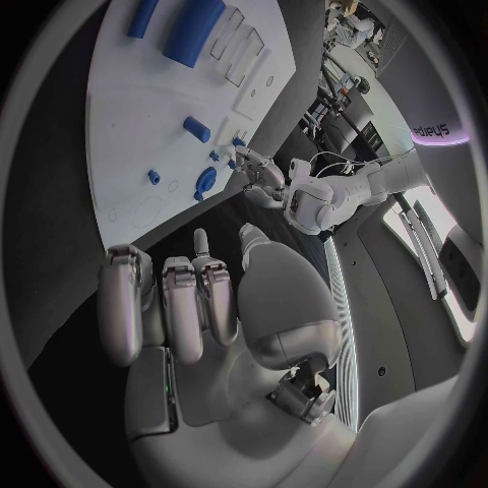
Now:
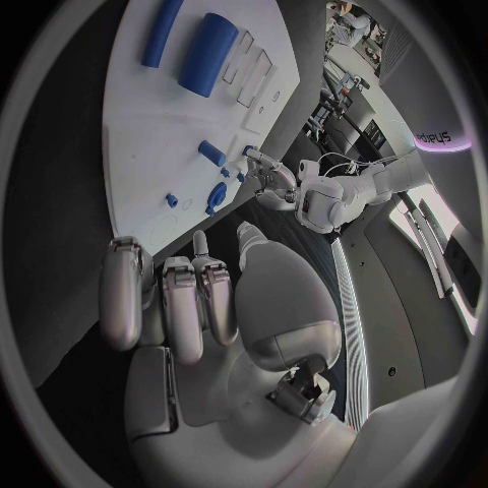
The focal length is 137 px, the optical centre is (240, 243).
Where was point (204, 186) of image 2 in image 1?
[192, 168]
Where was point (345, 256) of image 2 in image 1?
[337, 255]
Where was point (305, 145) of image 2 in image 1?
[301, 141]
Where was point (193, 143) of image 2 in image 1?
[178, 118]
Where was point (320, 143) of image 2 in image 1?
[317, 141]
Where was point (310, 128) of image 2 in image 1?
[307, 125]
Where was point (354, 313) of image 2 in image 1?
[345, 312]
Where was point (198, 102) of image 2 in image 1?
[185, 76]
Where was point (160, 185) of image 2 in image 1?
[143, 161]
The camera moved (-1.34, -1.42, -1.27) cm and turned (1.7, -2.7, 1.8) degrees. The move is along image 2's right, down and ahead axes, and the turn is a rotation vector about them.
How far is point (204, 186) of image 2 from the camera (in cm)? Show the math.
Same point in image 1: (192, 168)
Lens distortion: too large to triangulate
Estimated depth ≈ 26.1 cm
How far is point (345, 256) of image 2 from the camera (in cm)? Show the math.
Same point in image 1: (337, 255)
Lens distortion: too large to triangulate
Estimated depth ≈ 210.9 cm
